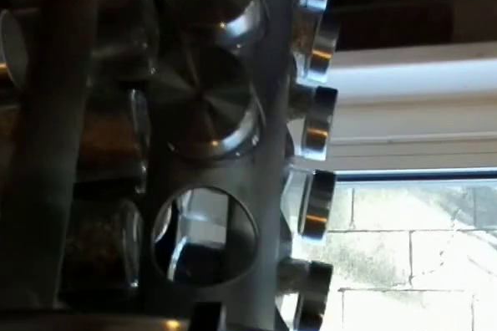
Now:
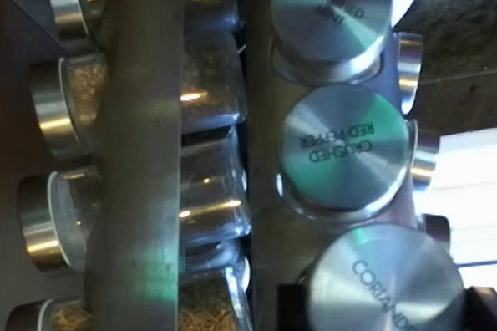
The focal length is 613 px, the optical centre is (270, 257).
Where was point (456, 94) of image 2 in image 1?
[408, 16]
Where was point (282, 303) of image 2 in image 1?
moved
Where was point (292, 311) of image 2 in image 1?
moved
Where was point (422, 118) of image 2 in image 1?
[375, 36]
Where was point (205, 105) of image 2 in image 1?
out of view
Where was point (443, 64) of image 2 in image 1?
out of view
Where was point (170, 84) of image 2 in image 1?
out of view
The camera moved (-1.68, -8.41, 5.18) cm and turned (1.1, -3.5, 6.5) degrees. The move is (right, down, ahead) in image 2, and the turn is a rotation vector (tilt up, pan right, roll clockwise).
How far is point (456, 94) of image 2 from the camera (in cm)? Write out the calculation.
Match in image 1: (408, 16)
Lens distortion: small
Corrected for the turn = (408, 16) rotated by (-1.1, 3.5, -6.5) degrees = (419, 10)
Shift in y = 10 - 94 = -84 px
Pixels from centre = 10 - 257 = -247 px
Depth = (focal length * move down - pixels from centre * move ahead) / shift = (613 * (-8.41) - (-247) * 5.18) / (-84) = (-5155.33 - (-1279.46)) / (-84) = -3875.87 / (-84) = 46.1 cm
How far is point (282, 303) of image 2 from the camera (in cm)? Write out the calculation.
Match in image 1: it moved, so can't triangulate
Depth by eye ≈ 15.1 cm
